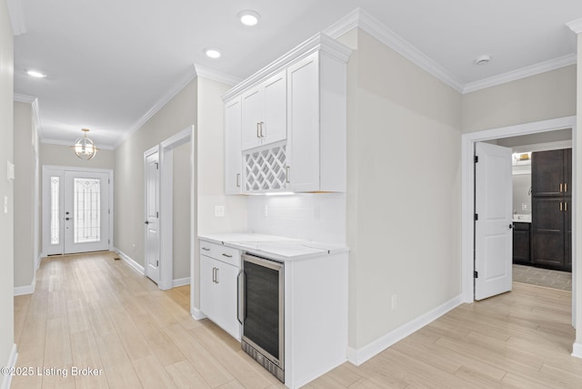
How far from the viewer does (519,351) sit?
8.45ft

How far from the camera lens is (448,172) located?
3.54 meters

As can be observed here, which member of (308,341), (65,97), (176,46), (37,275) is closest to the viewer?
(308,341)

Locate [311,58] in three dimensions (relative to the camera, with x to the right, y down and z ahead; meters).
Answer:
(0.15, -1.02, 2.32)

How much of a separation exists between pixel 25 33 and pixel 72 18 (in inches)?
22.1

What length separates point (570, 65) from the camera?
305cm

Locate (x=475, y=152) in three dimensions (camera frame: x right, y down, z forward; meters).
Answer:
(2.26, -0.51, 3.78)

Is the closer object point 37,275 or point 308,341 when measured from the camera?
point 308,341

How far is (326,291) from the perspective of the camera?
229cm

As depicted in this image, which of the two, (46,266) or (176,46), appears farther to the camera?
(46,266)

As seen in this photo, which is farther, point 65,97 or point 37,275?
point 37,275

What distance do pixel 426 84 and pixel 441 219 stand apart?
4.75ft

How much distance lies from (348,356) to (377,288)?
0.58 metres

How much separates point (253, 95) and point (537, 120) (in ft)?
9.74

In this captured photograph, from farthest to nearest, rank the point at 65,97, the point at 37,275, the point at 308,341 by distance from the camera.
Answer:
1. the point at 37,275
2. the point at 65,97
3. the point at 308,341

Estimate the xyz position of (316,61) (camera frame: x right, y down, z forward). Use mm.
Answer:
(185, -983, 2287)

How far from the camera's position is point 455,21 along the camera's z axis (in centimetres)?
248

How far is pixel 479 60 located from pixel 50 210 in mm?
8426

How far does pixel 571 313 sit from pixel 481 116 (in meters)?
2.37

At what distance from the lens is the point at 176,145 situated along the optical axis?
4.21 metres

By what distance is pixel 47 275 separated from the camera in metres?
5.23

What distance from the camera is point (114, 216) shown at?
25.2 feet

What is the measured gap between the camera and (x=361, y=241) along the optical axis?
2430mm
